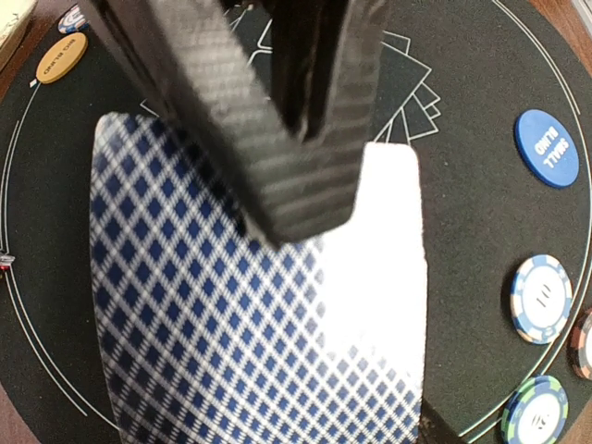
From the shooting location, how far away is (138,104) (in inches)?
5.78

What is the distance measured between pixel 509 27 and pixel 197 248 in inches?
10.13

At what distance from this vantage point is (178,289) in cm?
4.8

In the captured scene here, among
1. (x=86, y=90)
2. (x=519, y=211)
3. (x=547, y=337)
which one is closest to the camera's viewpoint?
(x=547, y=337)

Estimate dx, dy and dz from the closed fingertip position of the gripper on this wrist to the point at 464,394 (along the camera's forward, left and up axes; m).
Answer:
(0.018, -0.069, -0.018)

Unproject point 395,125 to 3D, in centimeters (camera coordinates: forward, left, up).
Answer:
(14.0, -4.4, 5.1)

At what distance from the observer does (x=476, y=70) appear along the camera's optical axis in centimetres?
15.1

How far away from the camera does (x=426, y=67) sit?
15.0cm

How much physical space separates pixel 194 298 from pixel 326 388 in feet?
0.099

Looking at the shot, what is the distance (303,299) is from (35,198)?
0.180 metres

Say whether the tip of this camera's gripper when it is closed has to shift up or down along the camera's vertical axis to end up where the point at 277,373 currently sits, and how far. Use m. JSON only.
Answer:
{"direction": "up", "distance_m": 0.027}

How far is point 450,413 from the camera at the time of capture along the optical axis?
109 mm

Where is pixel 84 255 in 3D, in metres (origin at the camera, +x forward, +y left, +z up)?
(0.127, 0.108, -0.012)

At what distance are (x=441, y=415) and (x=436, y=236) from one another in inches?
3.12

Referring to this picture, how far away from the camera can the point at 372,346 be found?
58 mm

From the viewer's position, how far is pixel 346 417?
56mm

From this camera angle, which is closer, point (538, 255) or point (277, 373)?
point (277, 373)

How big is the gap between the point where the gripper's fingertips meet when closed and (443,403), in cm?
6.4

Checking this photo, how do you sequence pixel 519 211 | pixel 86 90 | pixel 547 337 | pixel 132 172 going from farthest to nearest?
pixel 86 90, pixel 519 211, pixel 547 337, pixel 132 172

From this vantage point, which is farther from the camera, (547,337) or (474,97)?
(474,97)

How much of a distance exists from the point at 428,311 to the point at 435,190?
0.177 ft

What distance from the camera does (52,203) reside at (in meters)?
0.134

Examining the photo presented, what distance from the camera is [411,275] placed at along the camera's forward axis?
6.0cm

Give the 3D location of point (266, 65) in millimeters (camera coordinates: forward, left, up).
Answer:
(150, 20, 89)

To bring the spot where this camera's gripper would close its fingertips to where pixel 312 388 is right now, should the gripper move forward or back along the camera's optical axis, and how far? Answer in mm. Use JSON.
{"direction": "back", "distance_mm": 38}

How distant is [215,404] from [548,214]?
0.556 ft
